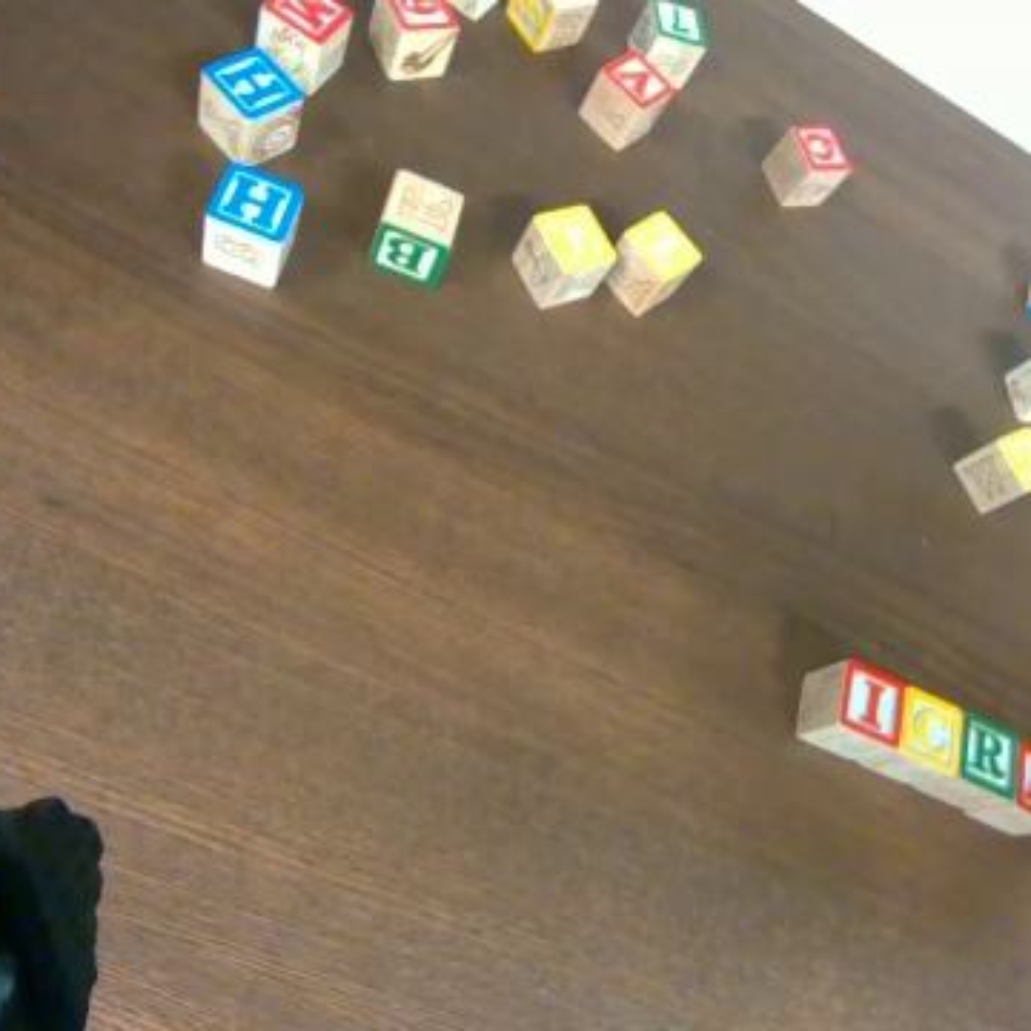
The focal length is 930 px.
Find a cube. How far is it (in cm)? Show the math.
Position in the image: (806, 167)
Opposite edges: (776, 197), (834, 138)
Span in the image = √((834 - 776)² + (197 - 138)²) = 83 px
Physical span ≈ 4.2 cm
Depth = focal length × physical span / span in the image = 930 × 4.2 / 83 = 47.1 cm
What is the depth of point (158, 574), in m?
0.319
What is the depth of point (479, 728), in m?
0.342
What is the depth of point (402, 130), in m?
0.429
